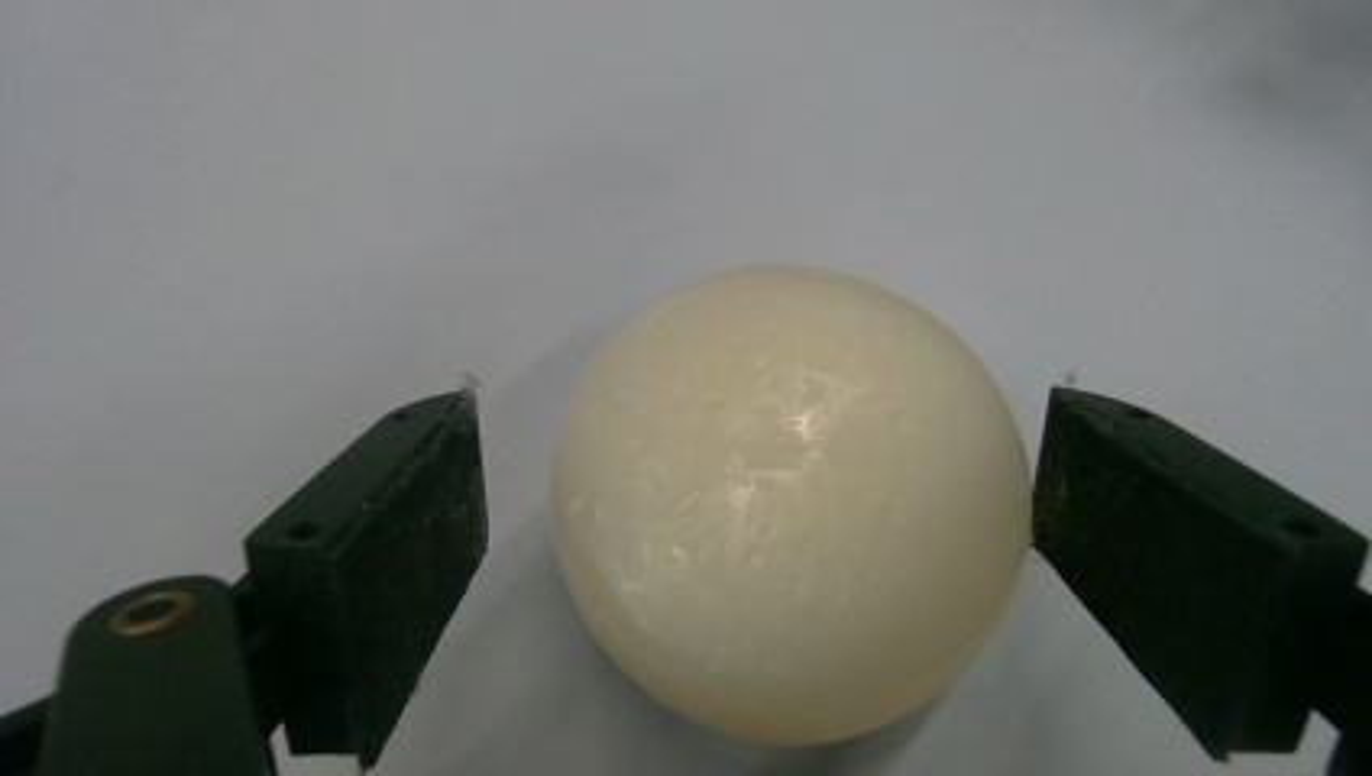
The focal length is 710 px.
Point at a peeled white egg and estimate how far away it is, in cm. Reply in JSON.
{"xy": [794, 473], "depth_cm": 8.8}
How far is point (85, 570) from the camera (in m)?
0.119
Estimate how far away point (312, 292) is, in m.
0.143
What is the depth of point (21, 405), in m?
0.132
